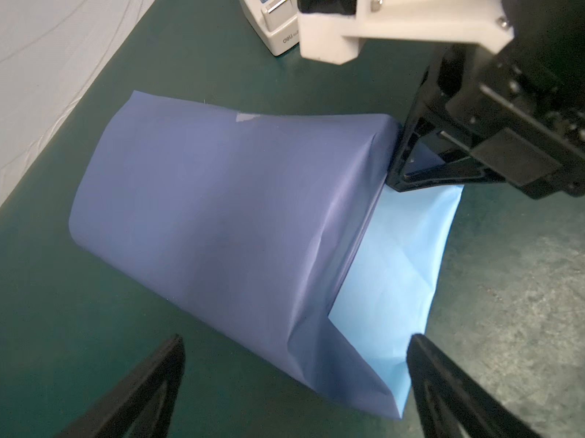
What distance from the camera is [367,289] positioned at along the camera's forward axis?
0.19 m

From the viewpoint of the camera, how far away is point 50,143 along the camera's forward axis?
1.332 feet

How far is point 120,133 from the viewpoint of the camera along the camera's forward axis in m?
0.21

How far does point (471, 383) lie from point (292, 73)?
0.936 ft

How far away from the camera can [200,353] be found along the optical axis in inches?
8.92

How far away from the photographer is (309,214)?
0.446 ft

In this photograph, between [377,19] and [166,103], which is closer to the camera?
[377,19]

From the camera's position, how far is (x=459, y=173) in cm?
14.9

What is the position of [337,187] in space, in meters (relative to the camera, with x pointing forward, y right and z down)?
(0.135, 0.025, -0.017)

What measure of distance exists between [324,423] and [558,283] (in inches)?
7.03

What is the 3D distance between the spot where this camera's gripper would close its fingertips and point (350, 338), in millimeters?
108

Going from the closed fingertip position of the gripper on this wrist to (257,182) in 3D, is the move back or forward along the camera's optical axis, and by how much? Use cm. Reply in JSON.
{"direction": "forward", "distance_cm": 5.7}

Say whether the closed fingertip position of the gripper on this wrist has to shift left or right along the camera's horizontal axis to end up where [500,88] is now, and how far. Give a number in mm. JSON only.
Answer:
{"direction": "right", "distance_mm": 62}

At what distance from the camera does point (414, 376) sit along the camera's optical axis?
3.61 inches

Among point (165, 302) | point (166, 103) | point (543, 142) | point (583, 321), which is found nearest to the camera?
point (543, 142)

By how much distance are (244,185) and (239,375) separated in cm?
15.3

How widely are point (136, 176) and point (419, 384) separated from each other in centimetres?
21.4

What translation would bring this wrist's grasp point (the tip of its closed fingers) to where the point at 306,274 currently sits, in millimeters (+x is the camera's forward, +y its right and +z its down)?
(36, 7, -21)

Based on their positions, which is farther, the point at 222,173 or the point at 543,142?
the point at 222,173

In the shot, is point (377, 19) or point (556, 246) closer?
point (377, 19)

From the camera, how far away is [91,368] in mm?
264

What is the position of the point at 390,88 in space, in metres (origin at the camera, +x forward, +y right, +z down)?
(0.225, 0.092, -0.115)

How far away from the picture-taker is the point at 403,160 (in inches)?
6.05

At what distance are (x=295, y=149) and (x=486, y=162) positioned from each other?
9.4 cm

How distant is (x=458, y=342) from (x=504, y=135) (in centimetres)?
13.8

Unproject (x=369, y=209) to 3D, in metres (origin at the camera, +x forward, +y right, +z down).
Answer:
(0.166, 0.052, -0.006)

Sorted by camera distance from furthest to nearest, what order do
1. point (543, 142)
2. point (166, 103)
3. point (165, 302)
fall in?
1. point (165, 302)
2. point (166, 103)
3. point (543, 142)
